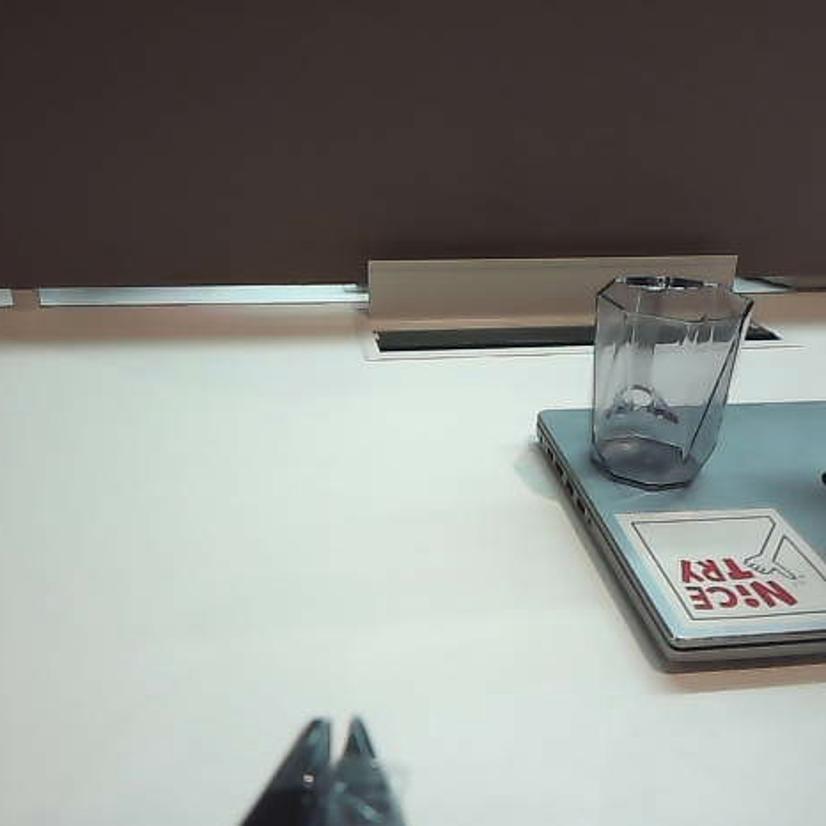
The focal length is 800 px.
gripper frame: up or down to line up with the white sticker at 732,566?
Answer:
down
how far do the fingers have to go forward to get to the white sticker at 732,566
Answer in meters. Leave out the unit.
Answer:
0.250
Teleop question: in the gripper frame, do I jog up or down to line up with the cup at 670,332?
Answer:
down
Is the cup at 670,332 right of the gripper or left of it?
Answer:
right
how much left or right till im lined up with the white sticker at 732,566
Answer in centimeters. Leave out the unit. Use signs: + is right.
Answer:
16.2
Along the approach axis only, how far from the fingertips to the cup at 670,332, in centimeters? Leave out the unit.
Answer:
32.3
